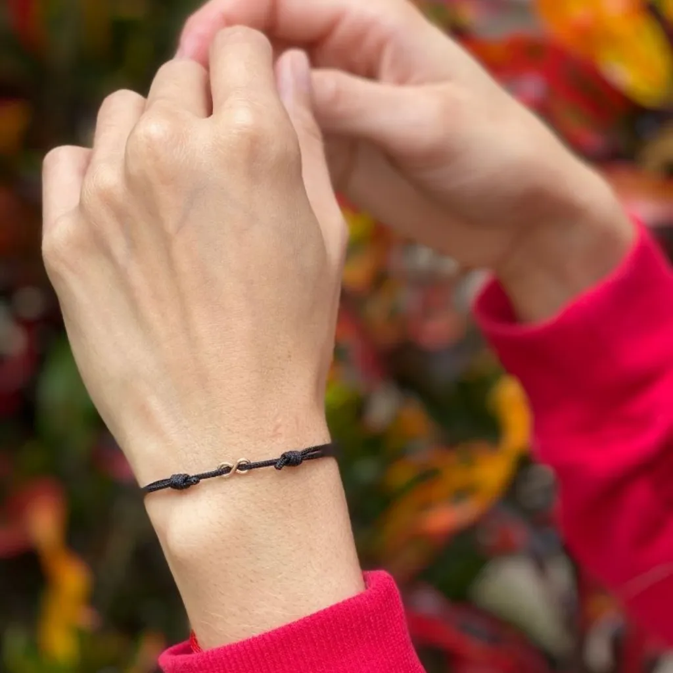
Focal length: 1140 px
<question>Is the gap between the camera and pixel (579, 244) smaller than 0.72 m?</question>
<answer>yes</answer>
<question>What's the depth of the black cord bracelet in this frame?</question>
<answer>0.325 m</answer>
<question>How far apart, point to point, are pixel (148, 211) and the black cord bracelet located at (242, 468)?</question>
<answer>0.080 m</answer>
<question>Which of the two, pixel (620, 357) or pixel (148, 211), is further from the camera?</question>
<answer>pixel (620, 357)</answer>
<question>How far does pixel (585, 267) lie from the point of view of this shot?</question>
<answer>0.477 m</answer>
